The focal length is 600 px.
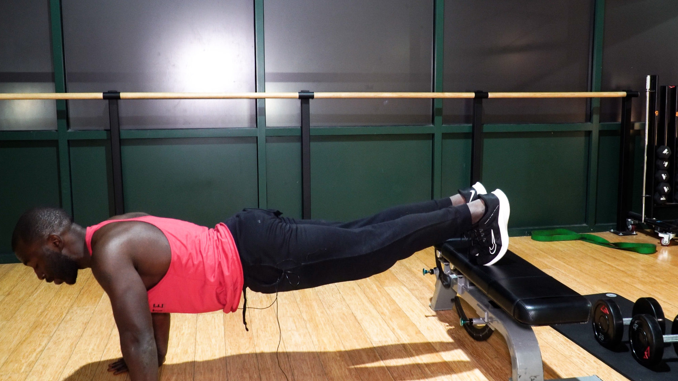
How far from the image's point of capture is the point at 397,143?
12.8 feet

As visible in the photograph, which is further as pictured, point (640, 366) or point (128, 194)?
point (128, 194)

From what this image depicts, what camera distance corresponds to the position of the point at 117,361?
7.23 feet

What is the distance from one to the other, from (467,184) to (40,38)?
2787 millimetres

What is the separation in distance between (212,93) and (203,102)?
0.37 feet

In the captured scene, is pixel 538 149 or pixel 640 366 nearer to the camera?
pixel 640 366

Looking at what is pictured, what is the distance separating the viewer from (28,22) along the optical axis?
3.51m

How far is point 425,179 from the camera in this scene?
3993mm

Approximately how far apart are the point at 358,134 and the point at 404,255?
201cm

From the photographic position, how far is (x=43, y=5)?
3.51 metres

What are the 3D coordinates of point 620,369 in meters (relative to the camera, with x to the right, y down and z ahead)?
(0.99, 0.63, 2.07)

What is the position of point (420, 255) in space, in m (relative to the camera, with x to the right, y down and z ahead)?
(0.52, 0.41, 3.77)

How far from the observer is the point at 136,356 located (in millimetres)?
1546

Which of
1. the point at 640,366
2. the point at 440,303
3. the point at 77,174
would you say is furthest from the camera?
the point at 77,174

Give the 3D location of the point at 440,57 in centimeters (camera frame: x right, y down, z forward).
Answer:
(67, -88, 386)

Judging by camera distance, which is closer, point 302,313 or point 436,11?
point 302,313

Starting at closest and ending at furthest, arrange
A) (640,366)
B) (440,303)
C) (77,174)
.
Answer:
1. (640,366)
2. (440,303)
3. (77,174)

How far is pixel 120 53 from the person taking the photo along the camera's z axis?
3.61 metres

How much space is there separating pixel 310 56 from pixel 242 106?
535 mm

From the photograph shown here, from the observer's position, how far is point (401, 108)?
394 cm

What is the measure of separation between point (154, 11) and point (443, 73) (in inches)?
73.2

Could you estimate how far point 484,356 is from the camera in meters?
2.23

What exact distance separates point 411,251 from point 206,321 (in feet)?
3.89
